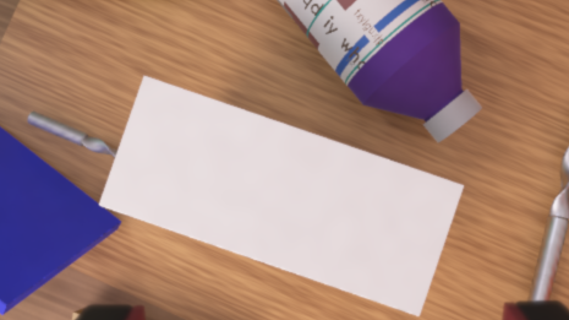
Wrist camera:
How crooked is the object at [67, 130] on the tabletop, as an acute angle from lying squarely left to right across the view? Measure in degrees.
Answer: 23
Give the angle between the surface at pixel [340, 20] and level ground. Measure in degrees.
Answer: 38
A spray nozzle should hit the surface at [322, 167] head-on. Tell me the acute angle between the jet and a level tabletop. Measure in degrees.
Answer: 90
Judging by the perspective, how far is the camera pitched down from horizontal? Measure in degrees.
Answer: 85
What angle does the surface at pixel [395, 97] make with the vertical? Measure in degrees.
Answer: 28
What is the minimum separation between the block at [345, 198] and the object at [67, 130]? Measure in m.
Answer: 0.015
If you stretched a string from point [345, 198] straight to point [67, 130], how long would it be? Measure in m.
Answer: 0.196
